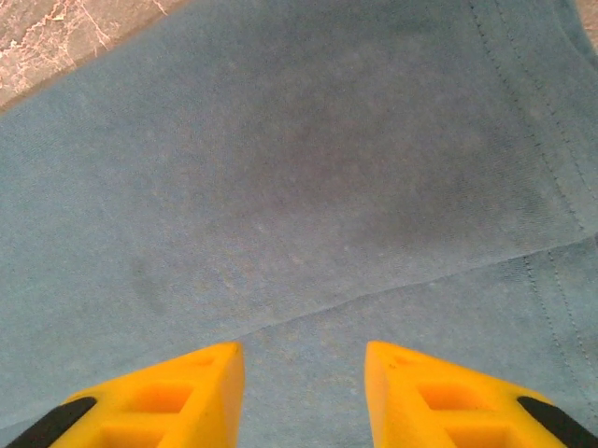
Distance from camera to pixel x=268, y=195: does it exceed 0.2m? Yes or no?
no
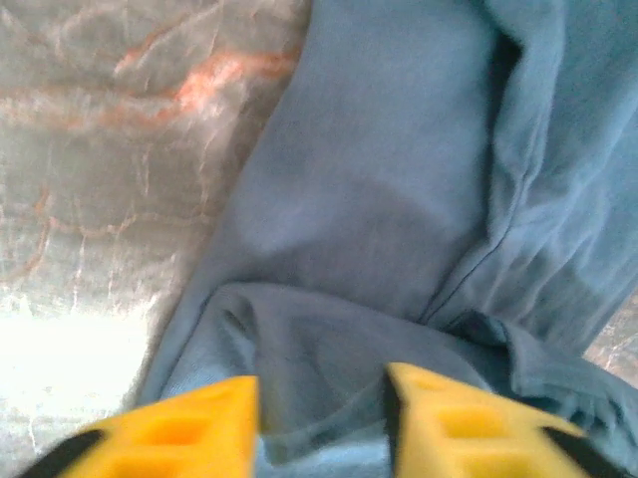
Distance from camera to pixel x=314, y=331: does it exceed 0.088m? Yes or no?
yes
